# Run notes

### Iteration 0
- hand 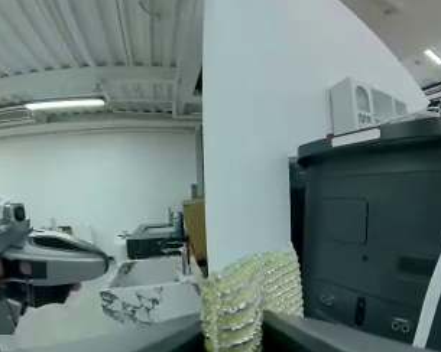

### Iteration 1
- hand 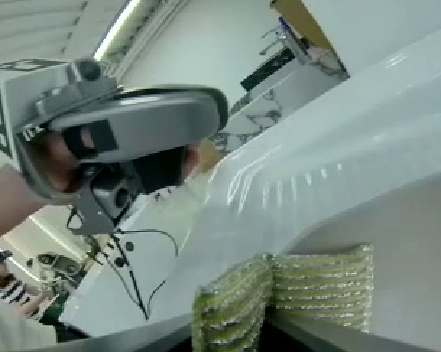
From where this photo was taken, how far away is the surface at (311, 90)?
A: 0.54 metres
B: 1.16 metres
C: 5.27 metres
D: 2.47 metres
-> A
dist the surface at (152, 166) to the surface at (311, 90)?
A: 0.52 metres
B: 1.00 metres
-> A
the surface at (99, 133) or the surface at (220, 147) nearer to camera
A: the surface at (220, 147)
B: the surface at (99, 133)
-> B
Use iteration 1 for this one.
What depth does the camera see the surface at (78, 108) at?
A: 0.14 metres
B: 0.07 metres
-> A
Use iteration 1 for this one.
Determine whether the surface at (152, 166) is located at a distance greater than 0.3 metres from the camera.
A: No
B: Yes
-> A
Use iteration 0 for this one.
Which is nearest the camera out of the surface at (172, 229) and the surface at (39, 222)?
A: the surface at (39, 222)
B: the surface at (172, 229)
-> B
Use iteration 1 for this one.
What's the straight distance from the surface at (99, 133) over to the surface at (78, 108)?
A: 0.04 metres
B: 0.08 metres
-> A
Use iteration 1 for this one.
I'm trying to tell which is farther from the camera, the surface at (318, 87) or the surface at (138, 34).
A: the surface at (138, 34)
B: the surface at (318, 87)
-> A
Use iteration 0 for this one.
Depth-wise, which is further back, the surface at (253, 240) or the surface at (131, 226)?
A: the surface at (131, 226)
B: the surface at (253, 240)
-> A
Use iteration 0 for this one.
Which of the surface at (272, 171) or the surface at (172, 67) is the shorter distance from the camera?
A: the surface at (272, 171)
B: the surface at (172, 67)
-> A
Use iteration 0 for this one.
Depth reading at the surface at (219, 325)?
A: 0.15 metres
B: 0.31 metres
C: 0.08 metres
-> C
